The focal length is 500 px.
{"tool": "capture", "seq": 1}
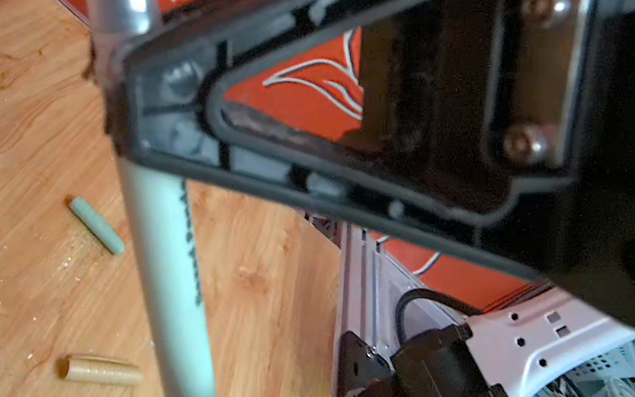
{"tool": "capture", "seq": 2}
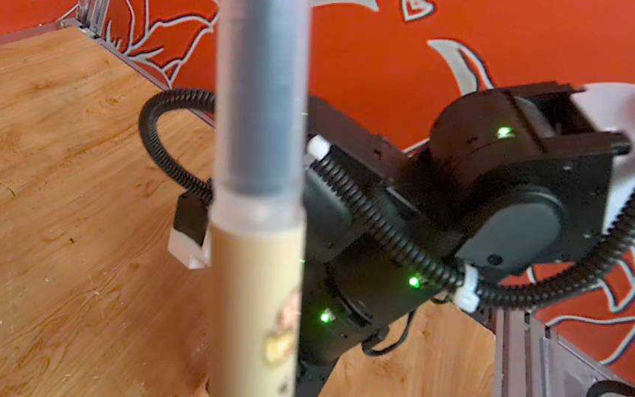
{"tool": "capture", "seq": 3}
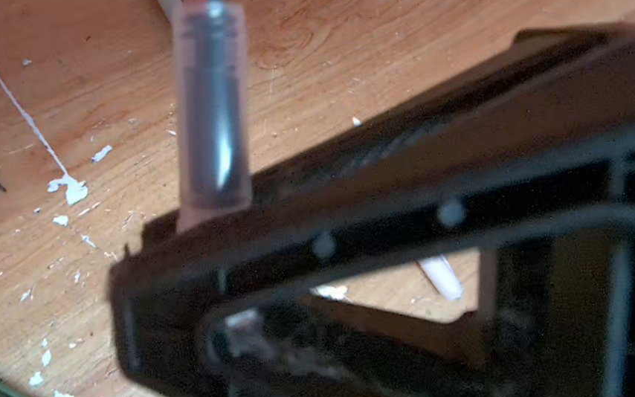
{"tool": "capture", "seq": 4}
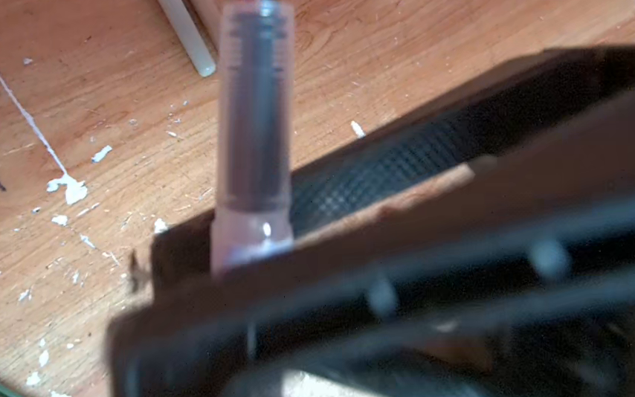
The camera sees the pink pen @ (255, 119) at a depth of 7.1cm.
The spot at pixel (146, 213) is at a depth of 23.3cm.
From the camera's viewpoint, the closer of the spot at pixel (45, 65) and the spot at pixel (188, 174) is the spot at pixel (45, 65).
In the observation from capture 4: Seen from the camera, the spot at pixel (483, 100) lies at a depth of 8.8cm.
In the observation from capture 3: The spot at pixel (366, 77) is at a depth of 32.0cm.
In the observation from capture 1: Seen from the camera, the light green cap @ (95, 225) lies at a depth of 40.8cm.
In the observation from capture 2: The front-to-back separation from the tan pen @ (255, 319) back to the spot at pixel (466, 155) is 18.7cm.
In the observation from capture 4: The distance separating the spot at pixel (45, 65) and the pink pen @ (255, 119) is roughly 19.3cm.
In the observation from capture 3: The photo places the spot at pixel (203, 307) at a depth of 7.0cm.
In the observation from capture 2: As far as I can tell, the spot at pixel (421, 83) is 66.2cm from the camera.
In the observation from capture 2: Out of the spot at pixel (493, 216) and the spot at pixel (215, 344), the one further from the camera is the spot at pixel (493, 216).
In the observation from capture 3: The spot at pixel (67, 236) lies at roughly 21.2cm from the camera.
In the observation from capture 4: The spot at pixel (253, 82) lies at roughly 6.9cm from the camera.
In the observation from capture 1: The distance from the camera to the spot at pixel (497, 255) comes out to 9.7cm.
